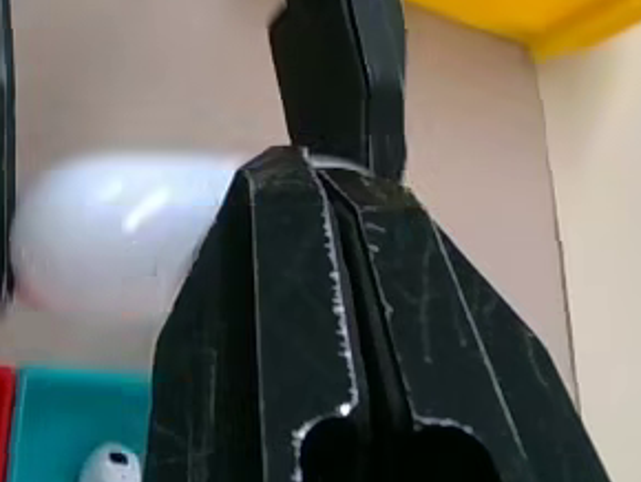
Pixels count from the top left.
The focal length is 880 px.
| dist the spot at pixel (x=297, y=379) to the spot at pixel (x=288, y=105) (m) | 0.11 |
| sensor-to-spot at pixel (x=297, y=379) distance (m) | 0.06 |
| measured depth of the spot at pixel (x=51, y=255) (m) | 0.11 |
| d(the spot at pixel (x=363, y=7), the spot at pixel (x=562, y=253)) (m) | 0.25 |
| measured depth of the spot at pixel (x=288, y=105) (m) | 0.16 |
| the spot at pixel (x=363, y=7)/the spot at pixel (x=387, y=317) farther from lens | spot at pixel (x=363, y=7) |
